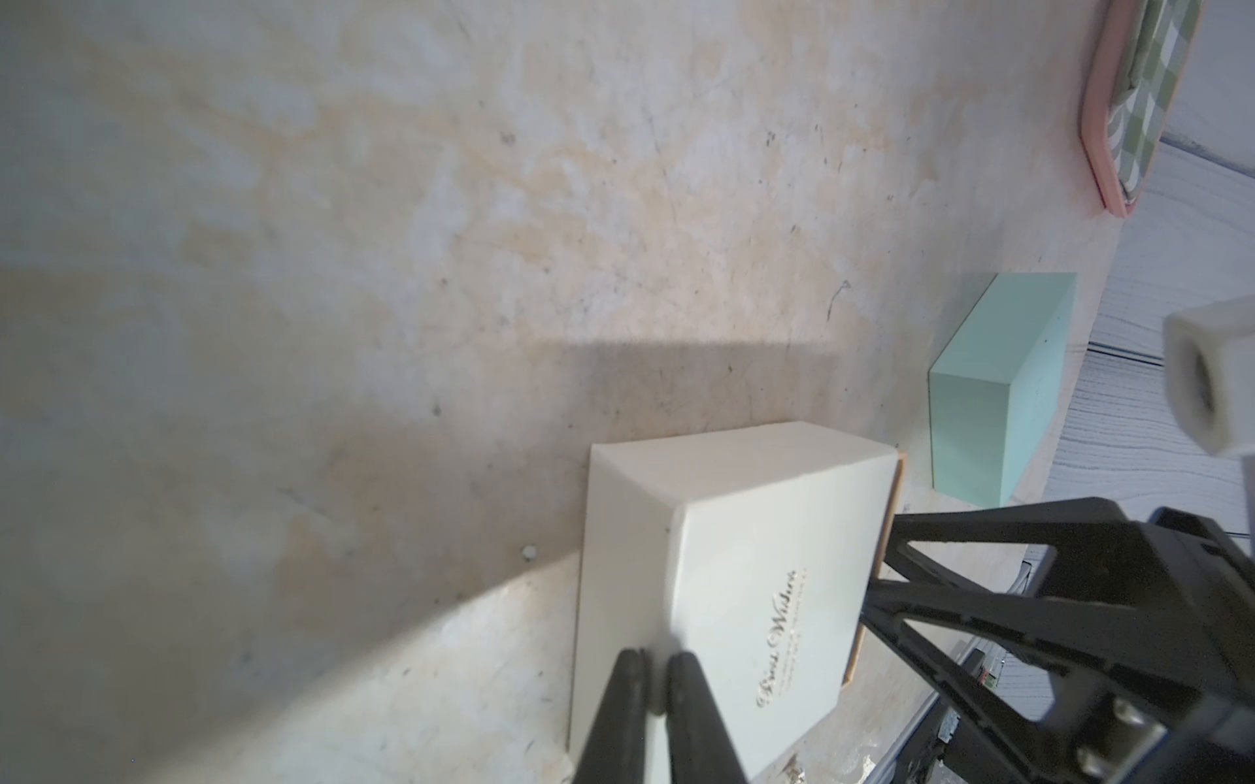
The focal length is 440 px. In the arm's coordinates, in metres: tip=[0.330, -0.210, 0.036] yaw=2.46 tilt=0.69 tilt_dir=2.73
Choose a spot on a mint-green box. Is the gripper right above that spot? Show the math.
Mint-green box: pixel (995, 377)
Going straight down, the gripper lands at: (603, 621)
Offset right in the picture ≈ 0.210 m
Offset up in the picture ≈ 0.030 m
Picture right, in the arm's axes = (cos(yaw), sin(yaw)) = (cos(2.46), sin(2.46)) = (-0.777, 0.630)
Picture up, in the arm's axes = (-sin(yaw), cos(yaw)) = (-0.630, -0.777)
Move = offset right * picture right + offset up * picture up = 0.210 * (-0.777, 0.630) + 0.030 * (-0.630, -0.777) = (-0.182, 0.109) m
Target = tip + move = (0.330, -0.210) + (-0.182, 0.109) = (0.148, -0.101) m
Length of the move = sqrt((-0.182)^2 + 0.109^2) = 0.212 m
Lined up (within 0.02 m)? 0.212 >= 0.02, so no
